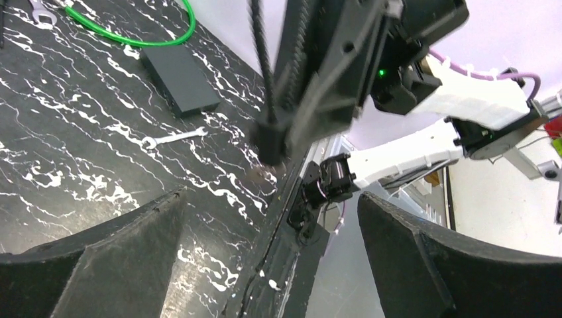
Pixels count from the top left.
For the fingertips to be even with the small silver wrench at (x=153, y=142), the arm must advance 27.6 centimetres.
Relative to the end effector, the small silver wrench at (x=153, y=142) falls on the left.
